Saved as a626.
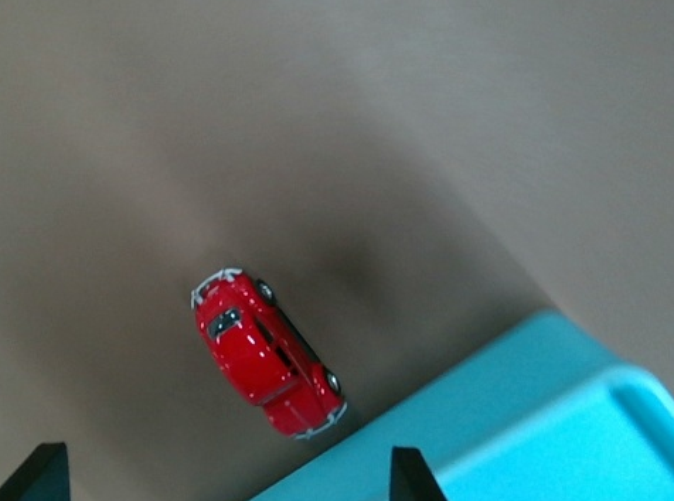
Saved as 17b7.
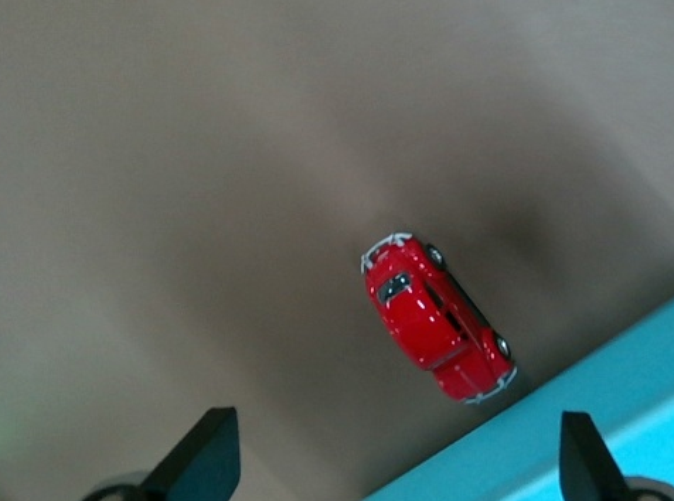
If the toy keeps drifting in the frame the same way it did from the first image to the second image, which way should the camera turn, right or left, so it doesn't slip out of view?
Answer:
Right
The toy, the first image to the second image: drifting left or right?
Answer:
Right
